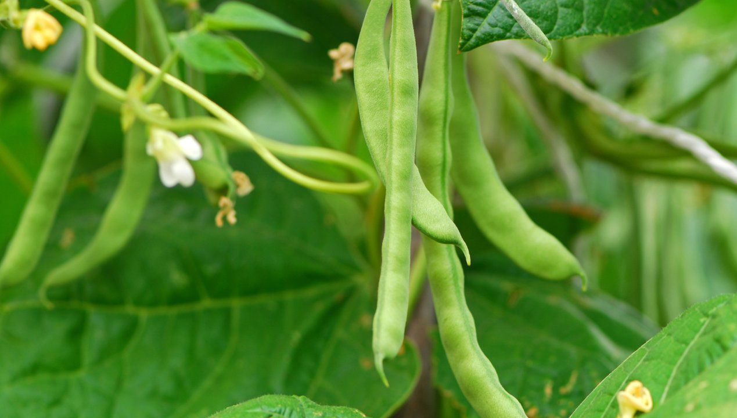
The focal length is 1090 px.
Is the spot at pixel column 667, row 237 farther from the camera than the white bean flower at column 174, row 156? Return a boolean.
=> true
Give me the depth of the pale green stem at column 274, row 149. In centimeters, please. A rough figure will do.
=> around 48cm
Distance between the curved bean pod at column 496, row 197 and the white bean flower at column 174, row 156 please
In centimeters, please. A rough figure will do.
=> around 13cm
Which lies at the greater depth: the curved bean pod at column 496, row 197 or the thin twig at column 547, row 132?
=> the thin twig
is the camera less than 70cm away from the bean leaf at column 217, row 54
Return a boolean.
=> true
